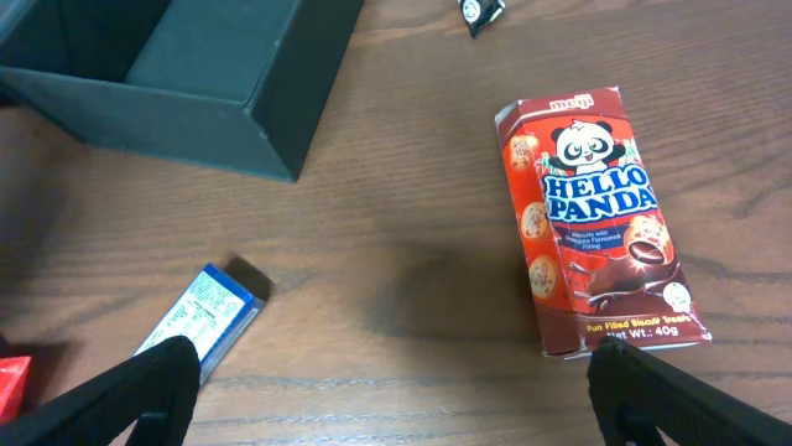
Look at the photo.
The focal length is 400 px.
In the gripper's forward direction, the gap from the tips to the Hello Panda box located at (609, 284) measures 9 cm.
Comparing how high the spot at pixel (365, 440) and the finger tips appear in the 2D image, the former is lower.
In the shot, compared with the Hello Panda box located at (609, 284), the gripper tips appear lower.
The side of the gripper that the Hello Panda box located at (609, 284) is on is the right.
